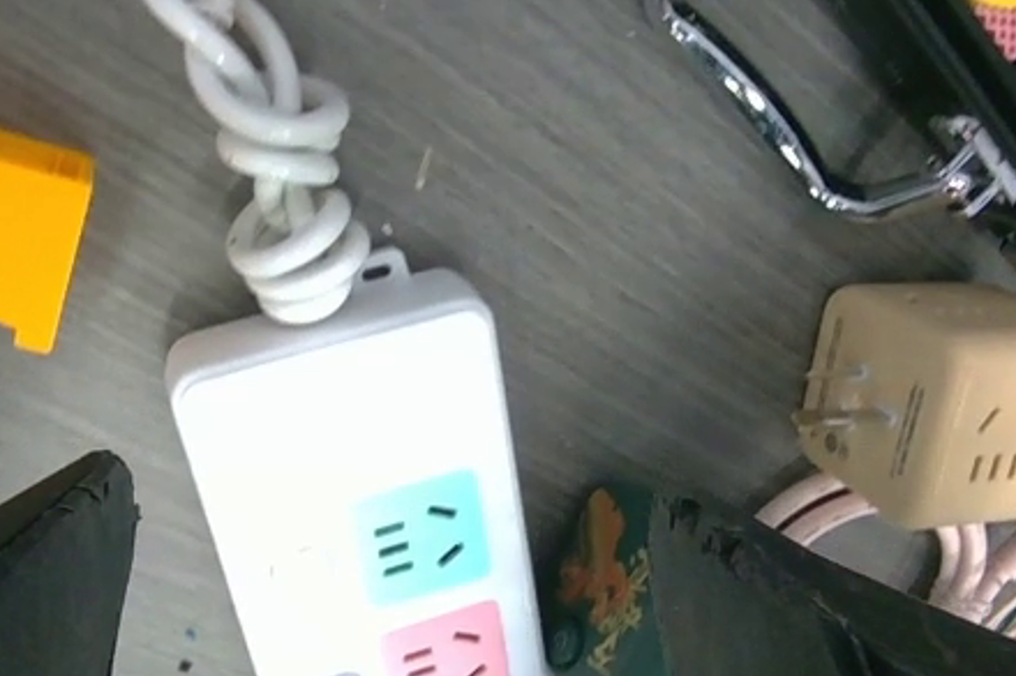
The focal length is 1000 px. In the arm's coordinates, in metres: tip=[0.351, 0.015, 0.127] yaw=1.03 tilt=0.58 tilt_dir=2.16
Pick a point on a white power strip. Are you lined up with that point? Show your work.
White power strip: pixel (342, 416)
Going straight down, the gripper lands at: (293, 317)
Offset right in the image ≈ 0.010 m
Offset up in the image ≈ -0.024 m
Image right, in the arm's axes = (cos(yaw), sin(yaw)) = (cos(1.03), sin(1.03)) = (0.515, 0.857)
Image up, in the arm's axes = (-sin(yaw), cos(yaw)) = (-0.857, 0.515)
Move = offset right × image right + offset up × image up = 0.010 × (0.515, 0.857) + (-0.024) × (-0.857, 0.515) = (0.026, -0.004) m
Goal = tip + move = (0.351, 0.015) + (0.026, -0.004) = (0.377, 0.011) m
Distance to move = √(0.026² + (-0.004)²) = 0.026 m
Lined up (within 0.02 m)? 0.026 ≥ 0.02, so no
